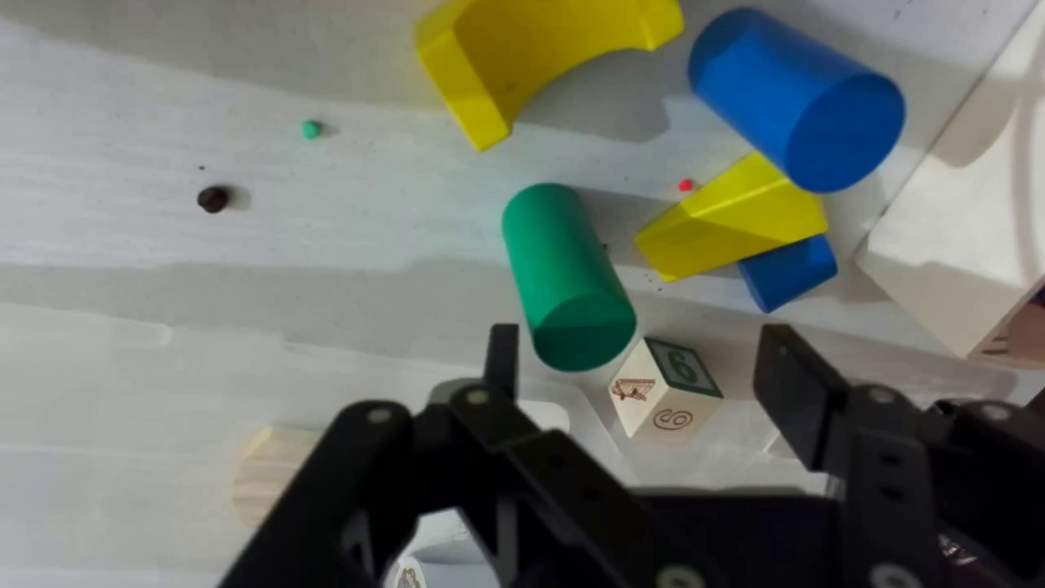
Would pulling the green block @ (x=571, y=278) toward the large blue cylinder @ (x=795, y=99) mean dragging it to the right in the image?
yes
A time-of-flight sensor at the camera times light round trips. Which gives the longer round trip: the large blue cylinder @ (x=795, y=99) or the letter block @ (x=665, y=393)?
the letter block
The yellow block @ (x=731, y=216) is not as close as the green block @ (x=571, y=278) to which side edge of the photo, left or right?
left
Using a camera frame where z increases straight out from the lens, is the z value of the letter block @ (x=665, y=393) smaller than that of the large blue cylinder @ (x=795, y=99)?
no
